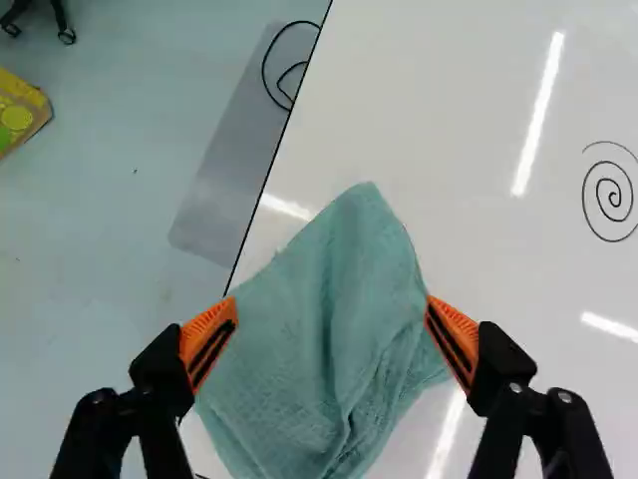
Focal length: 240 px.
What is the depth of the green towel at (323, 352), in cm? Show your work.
Actual size ≈ 16.3 cm
Edges: (255, 276), (391, 428)
Size in the image = √((391 − 255)² + (428 − 276)²) = 204 px
Depth = focal length × actual size ÷ size in the image = 240 × 16.3 ÷ 204 = 19.2 cm
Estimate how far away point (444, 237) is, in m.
0.217
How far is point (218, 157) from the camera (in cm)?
105.1
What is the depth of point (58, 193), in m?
1.035
